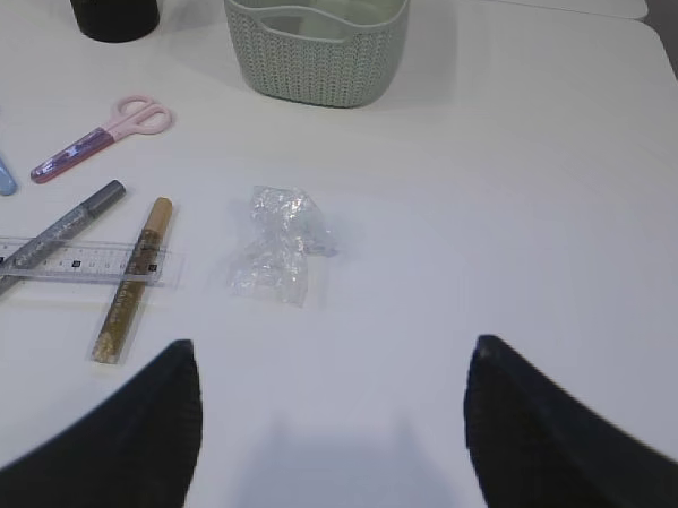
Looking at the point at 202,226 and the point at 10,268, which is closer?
the point at 10,268

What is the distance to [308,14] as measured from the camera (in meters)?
0.415

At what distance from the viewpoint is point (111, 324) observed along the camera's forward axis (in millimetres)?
354

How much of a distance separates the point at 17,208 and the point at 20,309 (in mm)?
89

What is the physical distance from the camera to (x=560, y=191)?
0.463m

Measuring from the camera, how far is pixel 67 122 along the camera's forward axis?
1.544 feet

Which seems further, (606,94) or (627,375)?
(606,94)

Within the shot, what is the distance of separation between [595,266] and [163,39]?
1.469 ft

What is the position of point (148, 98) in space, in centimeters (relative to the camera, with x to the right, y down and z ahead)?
(-16.9, -13.8, 49.1)

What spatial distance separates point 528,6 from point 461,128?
0.235 meters

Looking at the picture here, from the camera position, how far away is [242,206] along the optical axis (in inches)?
17.01

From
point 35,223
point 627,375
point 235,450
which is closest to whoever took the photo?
point 235,450

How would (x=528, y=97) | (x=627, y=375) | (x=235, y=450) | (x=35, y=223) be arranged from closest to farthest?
(x=235, y=450)
(x=627, y=375)
(x=35, y=223)
(x=528, y=97)

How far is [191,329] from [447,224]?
8.15 inches

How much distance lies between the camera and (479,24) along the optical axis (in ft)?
1.968

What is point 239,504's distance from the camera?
311mm

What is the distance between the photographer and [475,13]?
61.3cm

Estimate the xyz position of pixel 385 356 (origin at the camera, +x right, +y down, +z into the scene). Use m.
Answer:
(0.030, 0.067, 0.366)

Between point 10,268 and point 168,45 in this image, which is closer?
point 10,268

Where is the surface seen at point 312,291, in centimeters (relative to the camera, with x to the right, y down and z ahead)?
(-1.8, 2.6, 39.1)

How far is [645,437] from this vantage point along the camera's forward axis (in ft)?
1.138

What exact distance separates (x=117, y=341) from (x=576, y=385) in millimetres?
294

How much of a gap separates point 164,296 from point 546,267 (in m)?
0.276
